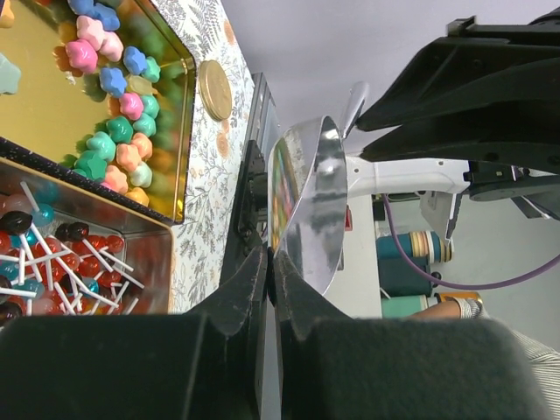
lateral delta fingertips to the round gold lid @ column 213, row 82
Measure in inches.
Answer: Approximately 3.3 in to the left.
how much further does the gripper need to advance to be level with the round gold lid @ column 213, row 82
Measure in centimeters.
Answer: Still 35.8 cm.
